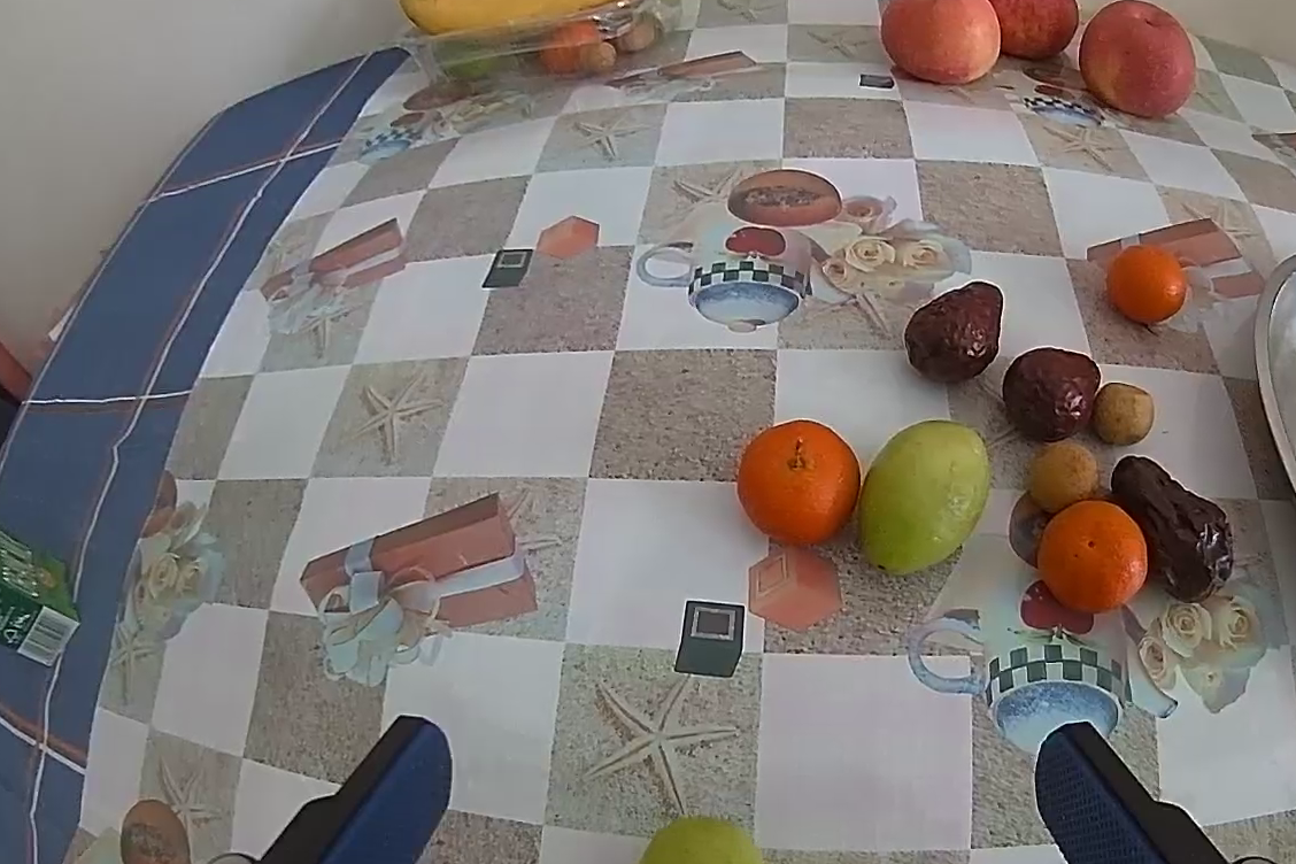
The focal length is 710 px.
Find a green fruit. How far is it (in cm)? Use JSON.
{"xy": [926, 481], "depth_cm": 20.2}
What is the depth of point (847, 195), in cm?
30.6
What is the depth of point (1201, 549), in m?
0.187
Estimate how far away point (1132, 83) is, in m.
0.308
